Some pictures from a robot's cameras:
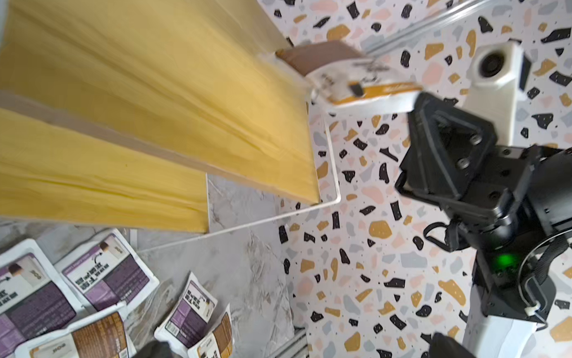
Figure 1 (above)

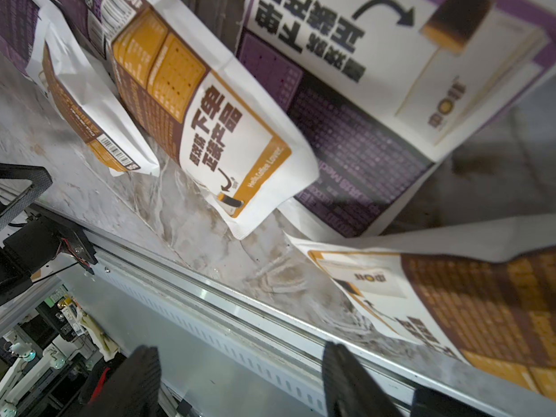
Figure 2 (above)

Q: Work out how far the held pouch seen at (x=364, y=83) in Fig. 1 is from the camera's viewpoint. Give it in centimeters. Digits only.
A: 16.7
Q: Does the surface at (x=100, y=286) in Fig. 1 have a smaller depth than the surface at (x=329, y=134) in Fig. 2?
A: No
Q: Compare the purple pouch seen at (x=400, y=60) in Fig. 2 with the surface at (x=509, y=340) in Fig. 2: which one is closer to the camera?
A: purple pouch seen at (x=400, y=60) in Fig. 2
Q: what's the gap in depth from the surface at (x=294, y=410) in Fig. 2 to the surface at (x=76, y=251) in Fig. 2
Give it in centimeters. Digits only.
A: 7.7
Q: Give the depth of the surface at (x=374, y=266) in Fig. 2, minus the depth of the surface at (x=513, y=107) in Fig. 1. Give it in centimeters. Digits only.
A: -10.8
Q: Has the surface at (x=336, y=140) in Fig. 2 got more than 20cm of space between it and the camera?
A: No
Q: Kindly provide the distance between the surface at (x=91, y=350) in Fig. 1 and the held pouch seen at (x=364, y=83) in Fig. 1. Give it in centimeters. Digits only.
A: 43.6
